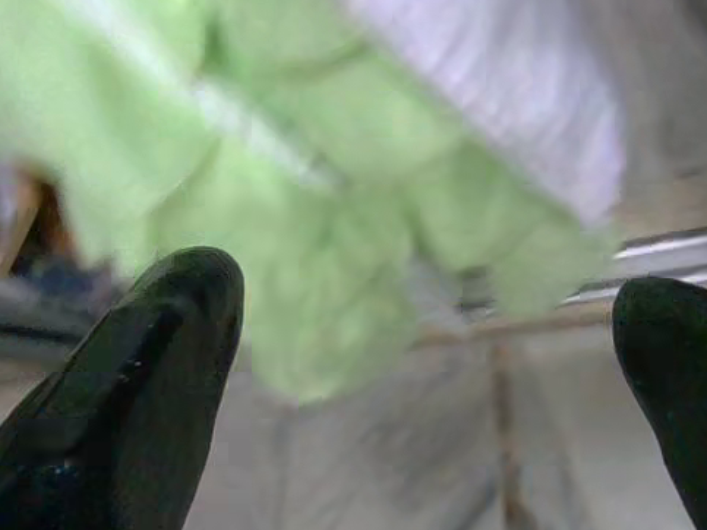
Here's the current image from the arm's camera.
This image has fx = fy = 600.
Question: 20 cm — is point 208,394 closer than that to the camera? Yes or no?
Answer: Yes.

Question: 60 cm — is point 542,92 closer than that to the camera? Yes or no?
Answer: Yes.

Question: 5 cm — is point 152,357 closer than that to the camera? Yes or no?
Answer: No.

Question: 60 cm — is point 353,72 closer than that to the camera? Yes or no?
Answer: Yes.

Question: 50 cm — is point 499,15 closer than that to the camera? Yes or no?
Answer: Yes.

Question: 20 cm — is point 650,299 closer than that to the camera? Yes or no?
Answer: Yes.

